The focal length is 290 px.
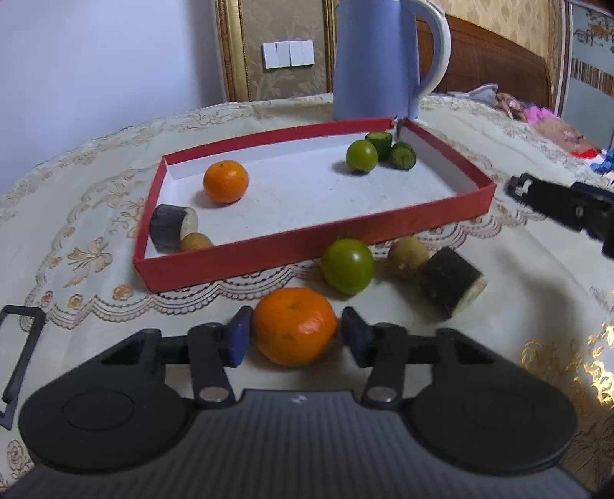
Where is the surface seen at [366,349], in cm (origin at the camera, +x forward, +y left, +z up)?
(10.0, -2.6, -4.0)

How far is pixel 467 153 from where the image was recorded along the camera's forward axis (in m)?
0.356

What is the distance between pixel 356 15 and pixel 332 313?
42.1cm

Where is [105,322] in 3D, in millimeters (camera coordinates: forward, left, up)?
(168, 140, -58)

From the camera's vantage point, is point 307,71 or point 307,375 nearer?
point 307,375

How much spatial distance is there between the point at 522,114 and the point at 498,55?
2.423 feet

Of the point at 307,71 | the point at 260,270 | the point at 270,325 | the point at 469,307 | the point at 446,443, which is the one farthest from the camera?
the point at 307,71

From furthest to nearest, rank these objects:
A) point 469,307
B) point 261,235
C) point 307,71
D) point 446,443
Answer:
point 307,71 > point 261,235 > point 469,307 > point 446,443

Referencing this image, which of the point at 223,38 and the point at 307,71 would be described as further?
the point at 307,71

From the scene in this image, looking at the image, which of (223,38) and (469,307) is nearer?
(469,307)

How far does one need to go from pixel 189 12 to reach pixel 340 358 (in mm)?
1010

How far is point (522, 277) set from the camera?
17.8 centimetres

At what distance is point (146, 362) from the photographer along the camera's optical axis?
71 millimetres

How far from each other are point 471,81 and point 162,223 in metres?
1.460

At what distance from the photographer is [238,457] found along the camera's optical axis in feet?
0.135

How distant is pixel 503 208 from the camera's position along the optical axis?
24.9cm

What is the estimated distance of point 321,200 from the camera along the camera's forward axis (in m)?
0.268

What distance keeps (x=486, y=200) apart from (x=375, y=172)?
5.00 inches

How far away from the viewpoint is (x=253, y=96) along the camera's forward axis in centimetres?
83.1

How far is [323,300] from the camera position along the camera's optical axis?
143mm

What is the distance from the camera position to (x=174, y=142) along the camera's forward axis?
1.424 ft

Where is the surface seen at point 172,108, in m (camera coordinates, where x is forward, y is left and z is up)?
(0.819, 0.421, 0.452)

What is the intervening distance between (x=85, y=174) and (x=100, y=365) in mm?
477
